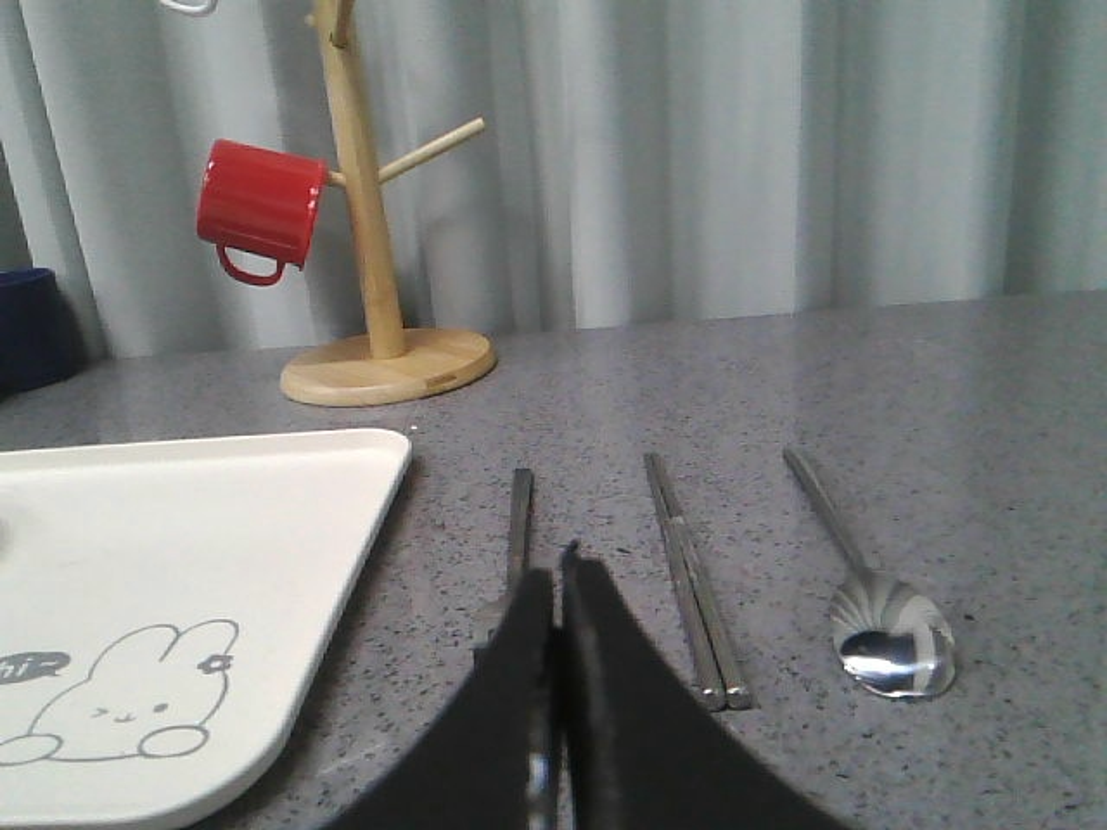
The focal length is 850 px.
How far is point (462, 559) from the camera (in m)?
0.352
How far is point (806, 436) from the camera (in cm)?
44.2
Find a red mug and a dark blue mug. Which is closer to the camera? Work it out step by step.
Red mug: pixel (260, 194), depth ≈ 52.9 cm
Dark blue mug: pixel (40, 336), depth ≈ 63.6 cm
Compare the depths: 52.9 < 63.6
Answer: red mug
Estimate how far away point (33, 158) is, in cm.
65.6
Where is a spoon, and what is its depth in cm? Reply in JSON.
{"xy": [893, 638], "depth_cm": 27.5}
